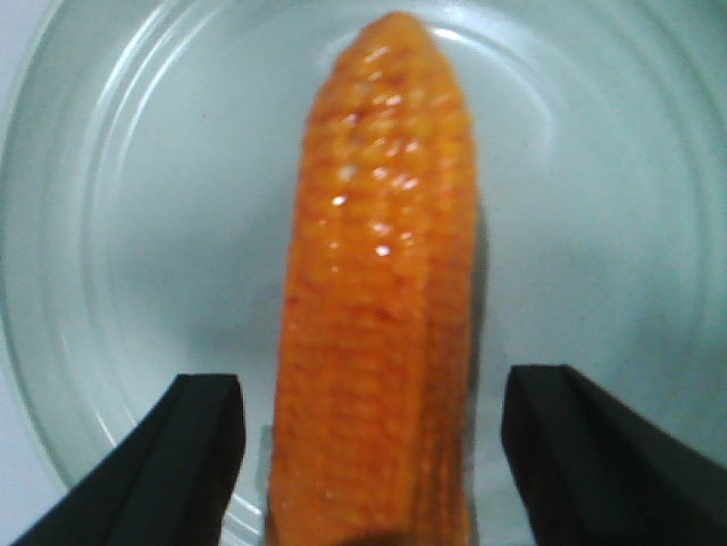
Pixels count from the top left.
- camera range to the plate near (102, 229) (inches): 6.4
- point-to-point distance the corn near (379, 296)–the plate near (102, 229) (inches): 3.8
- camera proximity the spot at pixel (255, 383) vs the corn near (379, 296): corn near (379, 296)
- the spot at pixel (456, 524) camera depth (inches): 4.6
